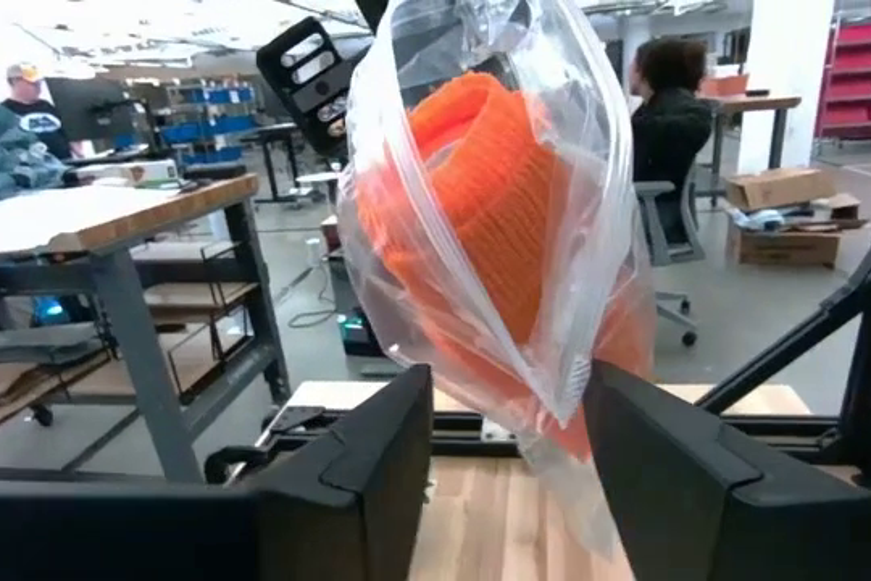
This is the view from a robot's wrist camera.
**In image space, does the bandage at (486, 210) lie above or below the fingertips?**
above

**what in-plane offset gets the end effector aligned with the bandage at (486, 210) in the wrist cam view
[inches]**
left: 0.2 inches; up: 1.3 inches

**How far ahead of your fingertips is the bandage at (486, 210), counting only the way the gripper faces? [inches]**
0.5 inches

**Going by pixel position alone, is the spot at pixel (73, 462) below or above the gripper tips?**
below

